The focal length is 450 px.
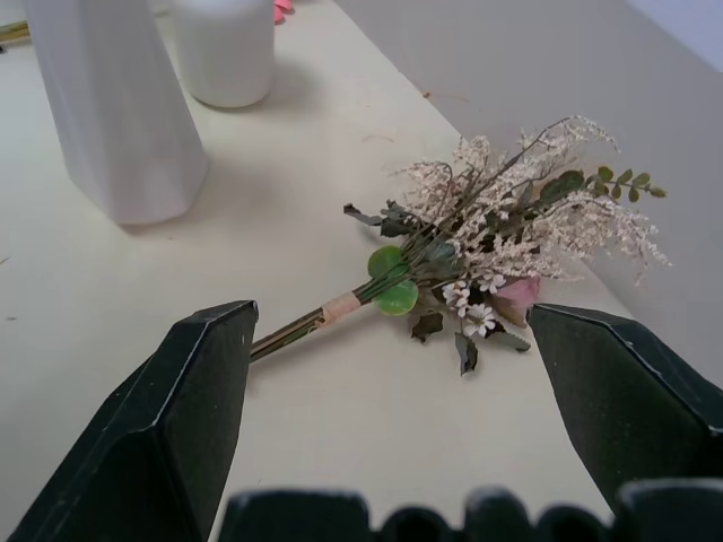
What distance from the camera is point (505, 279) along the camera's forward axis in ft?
0.912

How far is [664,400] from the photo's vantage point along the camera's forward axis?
0.206 feet

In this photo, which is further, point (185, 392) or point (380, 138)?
point (380, 138)

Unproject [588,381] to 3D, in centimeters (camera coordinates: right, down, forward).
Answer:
(4.2, 2.0, 8.1)

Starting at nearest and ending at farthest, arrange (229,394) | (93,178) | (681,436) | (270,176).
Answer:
(681,436) < (229,394) < (93,178) < (270,176)

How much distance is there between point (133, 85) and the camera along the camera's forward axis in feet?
0.701

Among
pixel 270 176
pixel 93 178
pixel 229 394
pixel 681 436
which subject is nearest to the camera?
pixel 681 436

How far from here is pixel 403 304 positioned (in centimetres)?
26.9

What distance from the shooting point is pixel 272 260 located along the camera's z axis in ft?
0.965

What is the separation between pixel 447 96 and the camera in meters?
0.427

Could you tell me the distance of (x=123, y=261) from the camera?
271 millimetres

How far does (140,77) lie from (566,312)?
0.217 metres

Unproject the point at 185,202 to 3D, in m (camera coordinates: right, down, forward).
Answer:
(-0.108, -0.043, 0.284)

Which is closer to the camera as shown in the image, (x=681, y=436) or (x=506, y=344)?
(x=681, y=436)

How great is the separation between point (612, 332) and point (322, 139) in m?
0.317

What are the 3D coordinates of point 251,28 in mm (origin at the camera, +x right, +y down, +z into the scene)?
(-72, -166, 304)

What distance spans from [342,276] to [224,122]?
0.155 m

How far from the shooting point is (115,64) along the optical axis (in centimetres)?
20.1

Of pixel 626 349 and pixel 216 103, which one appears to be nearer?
pixel 626 349

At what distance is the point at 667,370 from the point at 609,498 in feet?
0.085

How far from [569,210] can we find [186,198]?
0.240 m

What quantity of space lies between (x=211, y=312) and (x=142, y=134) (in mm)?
186

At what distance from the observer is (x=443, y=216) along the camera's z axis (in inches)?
10.89
